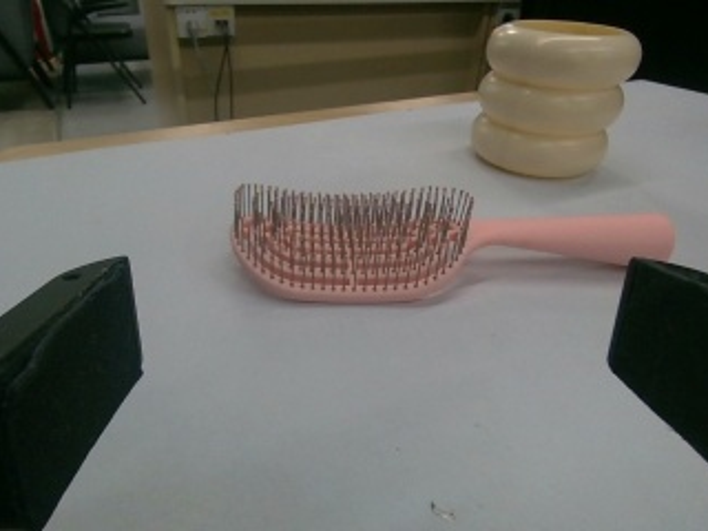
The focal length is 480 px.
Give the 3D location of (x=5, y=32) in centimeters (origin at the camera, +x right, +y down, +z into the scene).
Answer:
(-203.4, -136.4, 265.3)

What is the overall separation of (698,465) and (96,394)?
19.0 centimetres

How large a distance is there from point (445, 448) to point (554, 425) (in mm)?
43

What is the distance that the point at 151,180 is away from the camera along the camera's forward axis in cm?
33.5

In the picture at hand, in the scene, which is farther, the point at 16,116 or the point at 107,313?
the point at 16,116

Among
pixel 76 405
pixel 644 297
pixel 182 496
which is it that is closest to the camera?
pixel 76 405

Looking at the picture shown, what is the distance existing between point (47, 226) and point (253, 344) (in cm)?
16.6

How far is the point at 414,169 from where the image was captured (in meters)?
0.380

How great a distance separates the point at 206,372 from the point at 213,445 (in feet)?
0.115

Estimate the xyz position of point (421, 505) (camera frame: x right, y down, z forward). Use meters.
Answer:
(0.020, 0.073, 0.148)

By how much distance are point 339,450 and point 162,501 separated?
58mm

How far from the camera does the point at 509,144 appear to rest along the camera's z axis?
36.5 cm

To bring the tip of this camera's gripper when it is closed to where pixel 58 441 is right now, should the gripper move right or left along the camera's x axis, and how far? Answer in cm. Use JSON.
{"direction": "left", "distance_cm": 4.3}

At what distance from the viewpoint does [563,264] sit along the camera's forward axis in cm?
27.3

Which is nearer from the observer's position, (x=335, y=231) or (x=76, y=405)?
(x=76, y=405)

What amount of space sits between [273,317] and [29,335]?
159 mm

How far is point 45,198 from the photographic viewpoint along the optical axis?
303 mm

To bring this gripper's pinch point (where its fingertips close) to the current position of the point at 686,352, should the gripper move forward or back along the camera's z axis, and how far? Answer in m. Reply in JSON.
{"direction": "back", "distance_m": 0.025}

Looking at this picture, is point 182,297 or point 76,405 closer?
point 76,405

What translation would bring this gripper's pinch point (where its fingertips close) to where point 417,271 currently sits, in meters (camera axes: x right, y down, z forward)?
(0.028, 0.001, 0.124)

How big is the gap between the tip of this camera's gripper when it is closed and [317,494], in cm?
7.9

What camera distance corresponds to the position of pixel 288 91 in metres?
1.635

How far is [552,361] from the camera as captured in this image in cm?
20.7

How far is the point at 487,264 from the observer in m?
0.268

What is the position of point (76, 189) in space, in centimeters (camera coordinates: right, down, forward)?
(-19.0, -5.2, 31.6)

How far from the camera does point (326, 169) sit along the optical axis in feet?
1.217

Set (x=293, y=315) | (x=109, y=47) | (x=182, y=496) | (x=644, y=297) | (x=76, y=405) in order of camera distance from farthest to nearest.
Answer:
(x=109, y=47), (x=293, y=315), (x=182, y=496), (x=644, y=297), (x=76, y=405)
